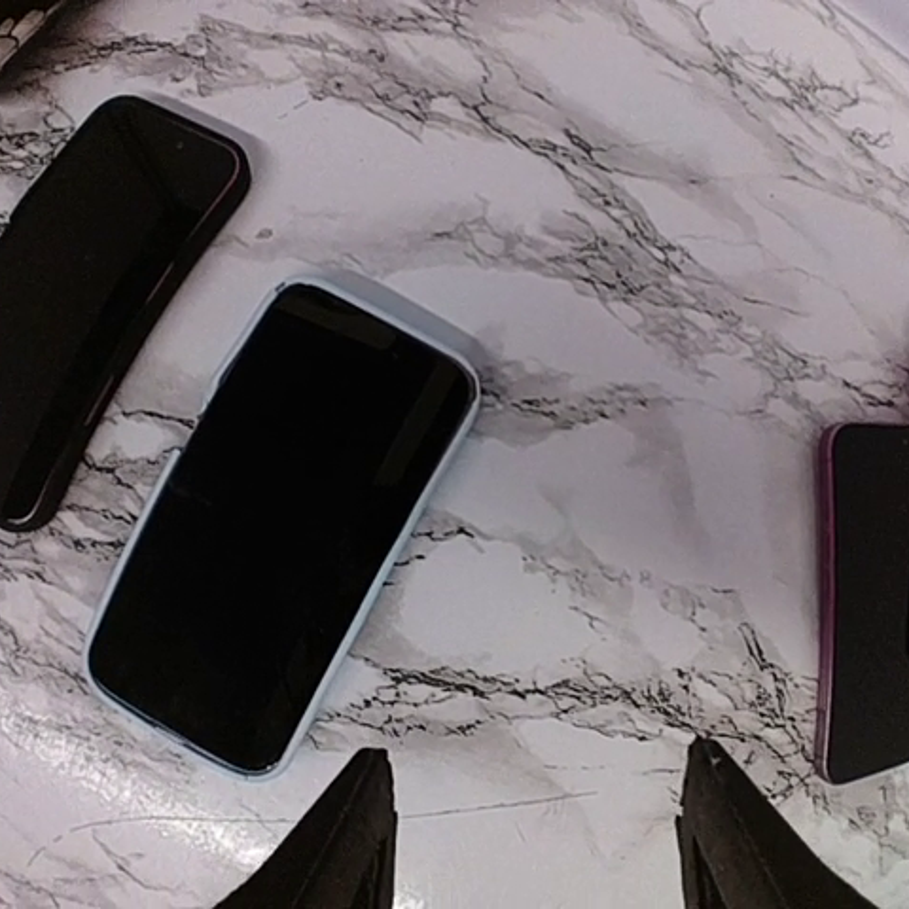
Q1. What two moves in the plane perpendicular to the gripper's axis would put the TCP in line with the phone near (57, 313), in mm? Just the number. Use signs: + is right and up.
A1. [-157, 52]

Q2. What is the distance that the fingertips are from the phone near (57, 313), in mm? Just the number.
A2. 201

